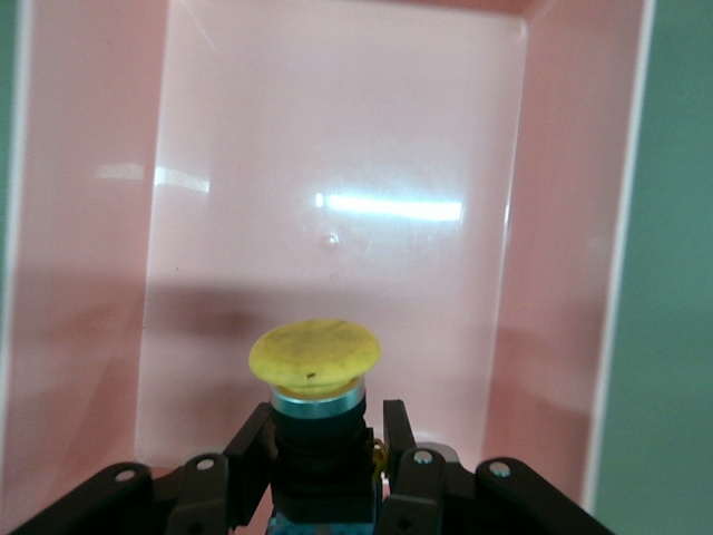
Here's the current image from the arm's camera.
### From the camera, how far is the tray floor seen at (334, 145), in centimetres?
About 26.1 centimetres from the camera.

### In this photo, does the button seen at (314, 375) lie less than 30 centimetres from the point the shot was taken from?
Yes

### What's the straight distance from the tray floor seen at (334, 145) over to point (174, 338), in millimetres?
About 153 millimetres.

